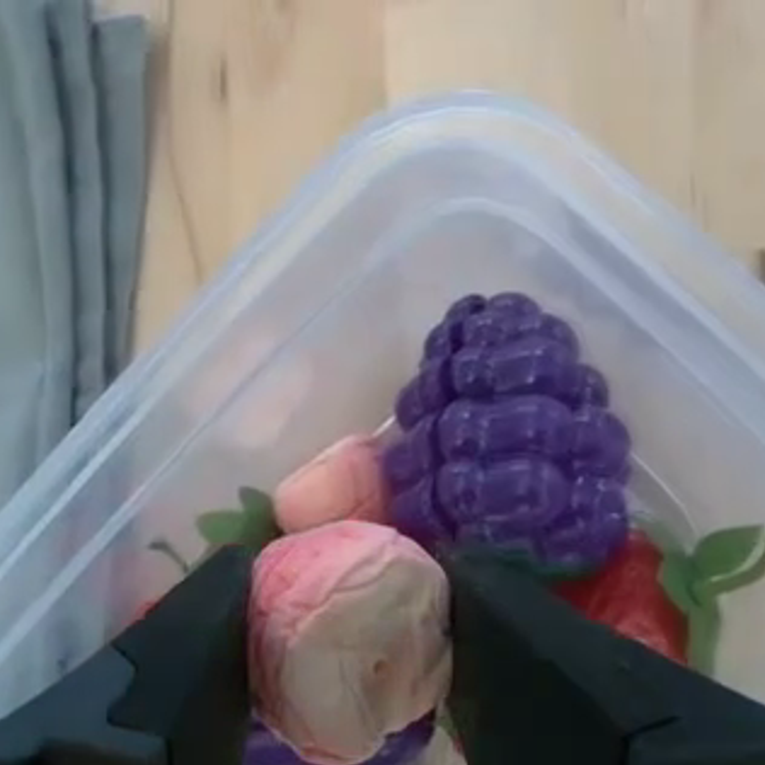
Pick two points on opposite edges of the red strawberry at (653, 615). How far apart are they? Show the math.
Physical span ≈ 2.3 cm
Edges: (604, 566), (686, 649)
Span in pixels = √((686 - 604)² + (649 - 566)²) = 117 px
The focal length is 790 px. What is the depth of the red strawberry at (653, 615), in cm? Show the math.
Depth = focal length · physical span / span in pixels = 790 · 2.3 / 117 = 15.5 cm
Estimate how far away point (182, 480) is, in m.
0.221
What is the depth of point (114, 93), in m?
0.218
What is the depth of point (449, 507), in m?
0.147
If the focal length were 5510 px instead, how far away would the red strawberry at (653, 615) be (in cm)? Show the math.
Depth = focal length · physical span / span in pixels = 5510 · 2.3 / 117 = 108.3 cm
